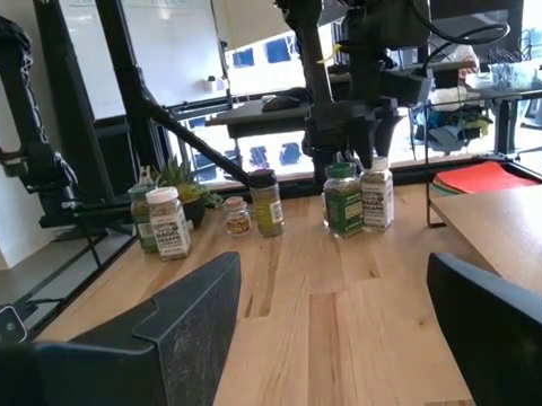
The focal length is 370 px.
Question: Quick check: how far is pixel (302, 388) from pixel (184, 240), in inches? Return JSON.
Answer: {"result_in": 13.2}

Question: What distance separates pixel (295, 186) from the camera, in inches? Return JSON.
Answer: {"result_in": 30.6}

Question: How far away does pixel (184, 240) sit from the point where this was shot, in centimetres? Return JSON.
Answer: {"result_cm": 58.0}

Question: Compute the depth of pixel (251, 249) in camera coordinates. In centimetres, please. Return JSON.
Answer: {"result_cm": 56.5}

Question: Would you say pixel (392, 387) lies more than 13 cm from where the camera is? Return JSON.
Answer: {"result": true}

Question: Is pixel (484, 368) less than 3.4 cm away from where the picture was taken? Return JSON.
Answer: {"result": false}

